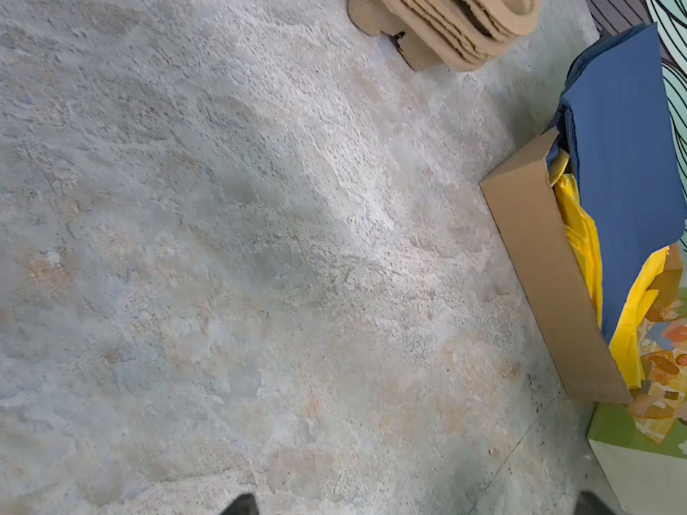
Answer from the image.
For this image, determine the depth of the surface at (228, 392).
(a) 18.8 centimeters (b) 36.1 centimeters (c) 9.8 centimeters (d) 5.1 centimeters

a

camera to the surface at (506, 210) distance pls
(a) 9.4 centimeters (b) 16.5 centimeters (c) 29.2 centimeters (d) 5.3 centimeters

c

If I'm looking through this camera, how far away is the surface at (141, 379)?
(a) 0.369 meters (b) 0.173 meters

b

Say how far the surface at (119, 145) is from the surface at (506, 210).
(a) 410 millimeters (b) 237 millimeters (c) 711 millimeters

b

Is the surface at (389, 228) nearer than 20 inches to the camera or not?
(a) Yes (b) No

a

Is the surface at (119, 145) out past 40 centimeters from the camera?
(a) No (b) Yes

a

